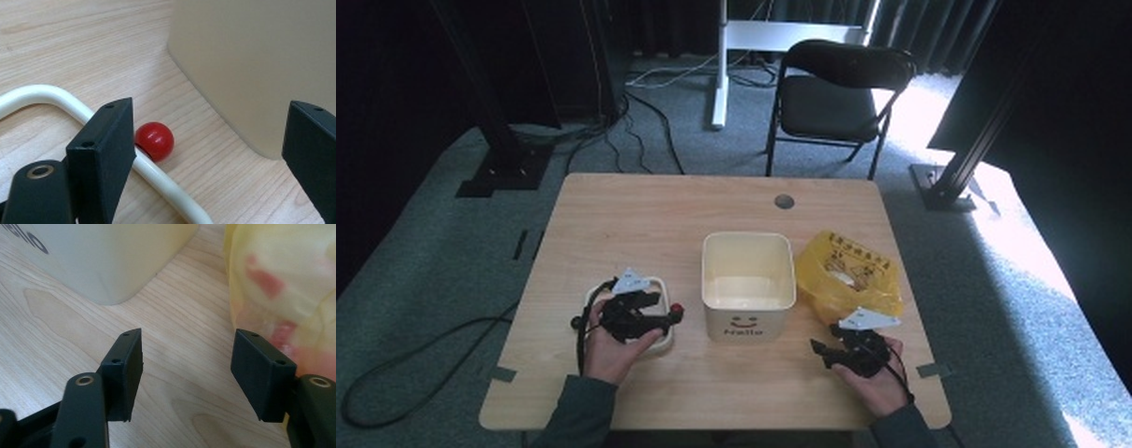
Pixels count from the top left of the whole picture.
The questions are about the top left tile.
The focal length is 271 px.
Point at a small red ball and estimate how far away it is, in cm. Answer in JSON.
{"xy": [154, 141], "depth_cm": 16.0}
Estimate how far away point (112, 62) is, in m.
0.21
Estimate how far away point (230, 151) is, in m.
0.19
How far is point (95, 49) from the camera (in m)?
0.21
